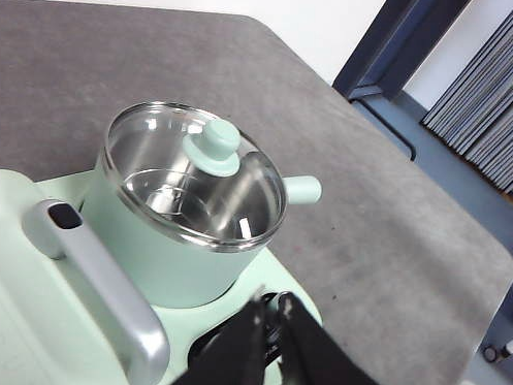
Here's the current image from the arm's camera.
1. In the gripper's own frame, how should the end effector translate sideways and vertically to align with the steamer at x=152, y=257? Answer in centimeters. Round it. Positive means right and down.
-9, 9
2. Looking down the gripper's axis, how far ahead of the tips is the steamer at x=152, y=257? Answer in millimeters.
202
